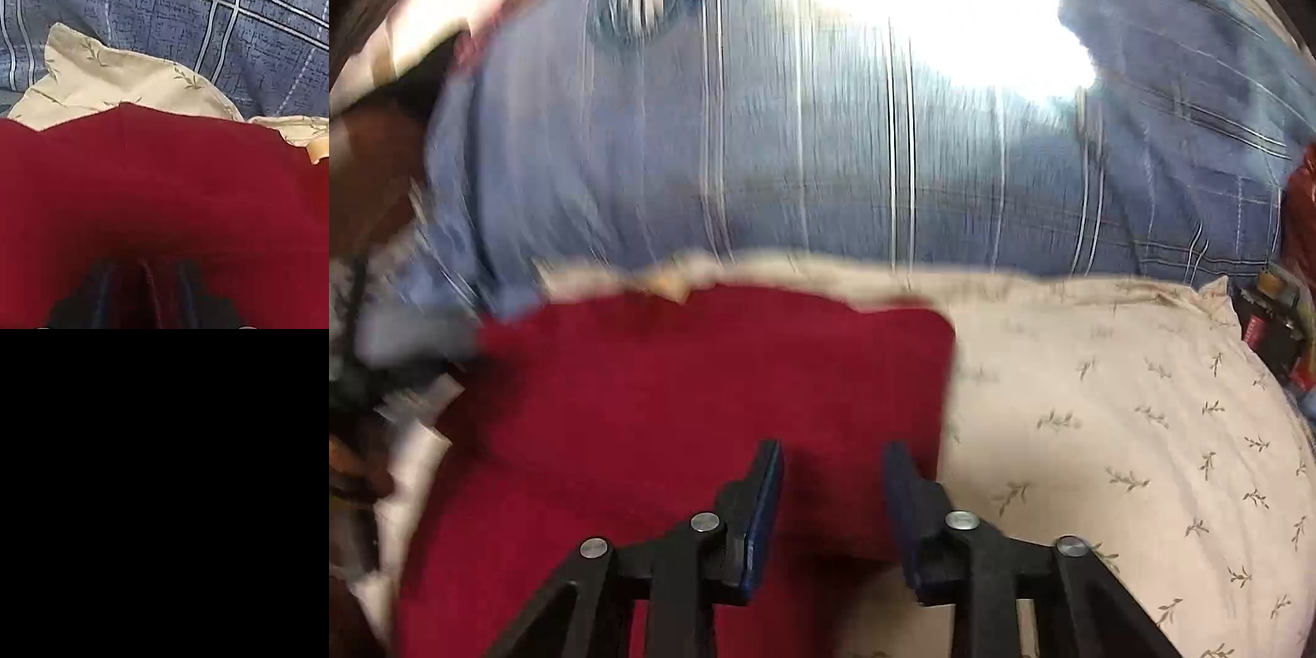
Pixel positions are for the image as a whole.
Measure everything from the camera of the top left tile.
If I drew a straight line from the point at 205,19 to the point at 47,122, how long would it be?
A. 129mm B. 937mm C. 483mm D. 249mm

A

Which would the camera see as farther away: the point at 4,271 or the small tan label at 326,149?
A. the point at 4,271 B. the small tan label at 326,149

B

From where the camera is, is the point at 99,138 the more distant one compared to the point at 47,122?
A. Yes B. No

B

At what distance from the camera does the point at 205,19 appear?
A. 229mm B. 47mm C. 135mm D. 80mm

A

